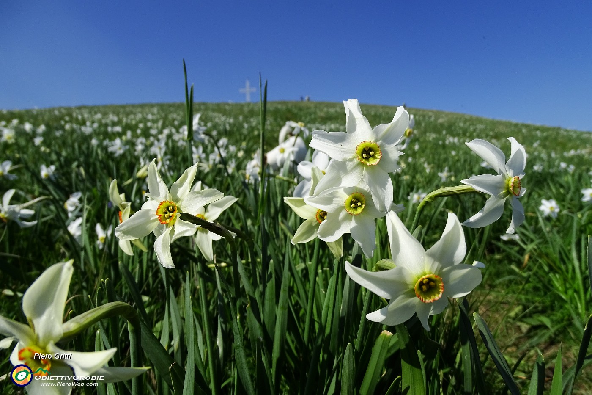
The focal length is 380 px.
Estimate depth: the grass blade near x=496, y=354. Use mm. The camera is 207 millimetres from the grass blade near x=496, y=354.
